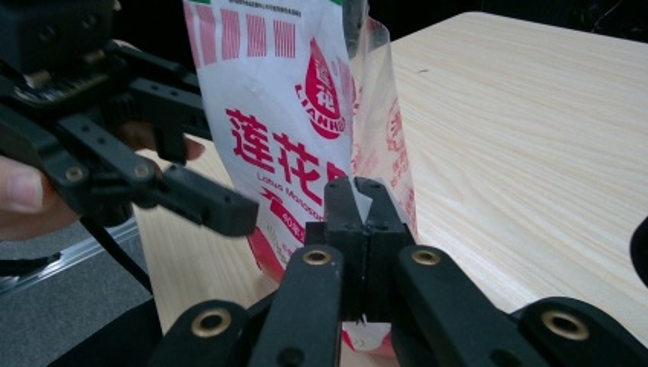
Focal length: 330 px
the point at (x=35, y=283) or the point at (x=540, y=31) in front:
point at (x=540, y=31)
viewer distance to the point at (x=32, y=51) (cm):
13.5
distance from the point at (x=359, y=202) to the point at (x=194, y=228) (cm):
23.6
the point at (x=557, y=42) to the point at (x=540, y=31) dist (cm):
4.2
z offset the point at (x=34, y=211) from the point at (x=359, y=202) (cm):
4.5
